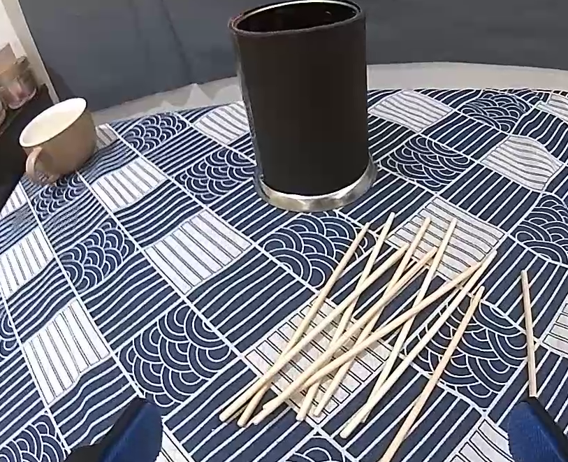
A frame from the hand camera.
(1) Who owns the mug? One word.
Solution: Unknown
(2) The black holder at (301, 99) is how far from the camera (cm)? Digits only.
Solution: 31.5
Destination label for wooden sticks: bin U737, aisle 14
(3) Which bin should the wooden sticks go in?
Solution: Bin U737
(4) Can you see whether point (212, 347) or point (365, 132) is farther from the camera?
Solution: point (365, 132)
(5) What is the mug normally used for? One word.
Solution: Drinking
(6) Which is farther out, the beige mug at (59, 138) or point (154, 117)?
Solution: point (154, 117)
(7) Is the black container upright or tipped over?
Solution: It's upright
